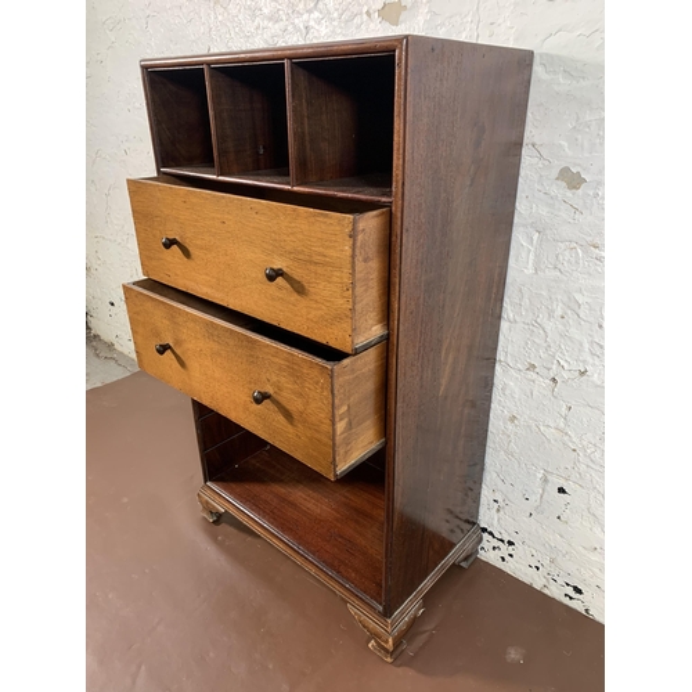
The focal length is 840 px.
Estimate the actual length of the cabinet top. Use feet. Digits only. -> 1.9
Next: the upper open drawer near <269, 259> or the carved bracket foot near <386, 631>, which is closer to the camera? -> upper open drawer
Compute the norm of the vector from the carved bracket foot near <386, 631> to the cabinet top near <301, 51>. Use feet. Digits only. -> 3.5
